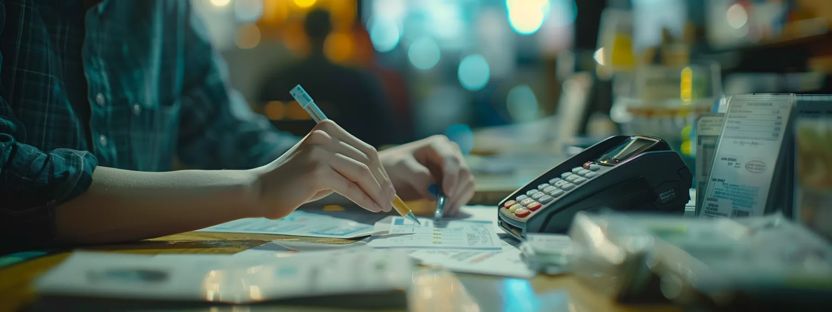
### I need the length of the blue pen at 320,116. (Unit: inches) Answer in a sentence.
The length of the blue pen at 320,116 is about 6.6 in.

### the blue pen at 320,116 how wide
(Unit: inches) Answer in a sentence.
The width across the blue pen at 320,116 works out to 0.4 in.

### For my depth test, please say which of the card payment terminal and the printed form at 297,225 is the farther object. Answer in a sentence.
Looking at the card payment terminal and the printed form at 297,225, the one further back is the printed form.

